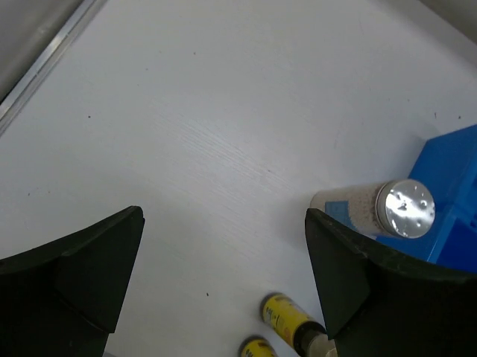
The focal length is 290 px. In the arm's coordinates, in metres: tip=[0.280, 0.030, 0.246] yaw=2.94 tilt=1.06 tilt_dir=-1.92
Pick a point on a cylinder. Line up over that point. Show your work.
Cylinder: at (393, 208)
Spot straight below the gripper: (184, 221)
Gap right in the image ≈ 0.181 m
Gap up in the image ≈ 0.009 m
Image right, in the arm's axes = (cos(yaw), sin(yaw)) = (cos(2.94), sin(2.94)) = (-0.980, 0.200)
Image up, in the arm's axes = (-sin(yaw), cos(yaw)) = (-0.200, -0.980)
Move = gap right × image right + gap up × image up = 0.181 × (-0.980, 0.200) + 0.009 × (-0.200, -0.980) = (-0.179, 0.027) m
Target = tip + move = (0.280, 0.030) + (-0.179, 0.027) = (0.101, 0.057) m
Distance to move = √((-0.179)² + 0.027²) = 0.181 m
Lined up to begin with (within 0.02 m)? 0.181 ≥ 0.02, so no
